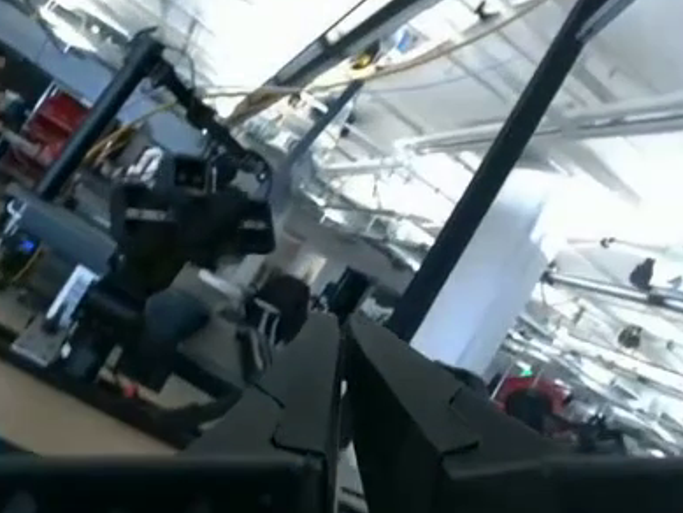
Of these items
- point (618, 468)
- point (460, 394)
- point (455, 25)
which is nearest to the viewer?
point (618, 468)

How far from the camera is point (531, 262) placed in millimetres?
4566

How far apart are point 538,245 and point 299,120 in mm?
2315

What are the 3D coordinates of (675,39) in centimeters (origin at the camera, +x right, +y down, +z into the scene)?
(163.8, -107.2, 290.3)

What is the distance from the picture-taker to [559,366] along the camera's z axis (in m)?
5.41

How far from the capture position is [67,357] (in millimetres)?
758

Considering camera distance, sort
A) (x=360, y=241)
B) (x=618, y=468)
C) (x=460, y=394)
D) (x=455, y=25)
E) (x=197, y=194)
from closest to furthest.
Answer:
1. (x=618, y=468)
2. (x=460, y=394)
3. (x=197, y=194)
4. (x=455, y=25)
5. (x=360, y=241)

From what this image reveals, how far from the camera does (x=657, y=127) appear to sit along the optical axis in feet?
10.57

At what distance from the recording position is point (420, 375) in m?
0.08

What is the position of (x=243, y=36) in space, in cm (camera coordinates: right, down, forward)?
(-84.7, -189.1, 475.9)

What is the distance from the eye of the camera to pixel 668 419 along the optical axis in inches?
207.34

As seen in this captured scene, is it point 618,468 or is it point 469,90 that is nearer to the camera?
point 618,468

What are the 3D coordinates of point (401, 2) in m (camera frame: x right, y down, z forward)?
(0.250, -1.080, 2.411)

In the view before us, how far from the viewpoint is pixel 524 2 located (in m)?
3.05

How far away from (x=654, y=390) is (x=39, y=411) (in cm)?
560.2

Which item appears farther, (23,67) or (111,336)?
(23,67)

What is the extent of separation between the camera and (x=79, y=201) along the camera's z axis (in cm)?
128.5

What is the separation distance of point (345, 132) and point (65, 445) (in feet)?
16.27

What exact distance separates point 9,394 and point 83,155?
2.217 feet

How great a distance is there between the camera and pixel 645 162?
396.2 cm

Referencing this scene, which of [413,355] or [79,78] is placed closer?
[413,355]

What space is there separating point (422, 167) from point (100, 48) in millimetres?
3074

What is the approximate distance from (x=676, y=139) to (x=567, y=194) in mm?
1043
